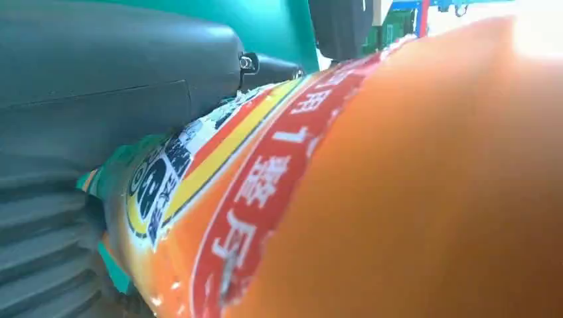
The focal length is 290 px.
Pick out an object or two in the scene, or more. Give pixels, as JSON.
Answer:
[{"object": "printed label", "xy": [220, 199]}]

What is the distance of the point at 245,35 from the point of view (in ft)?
1.49
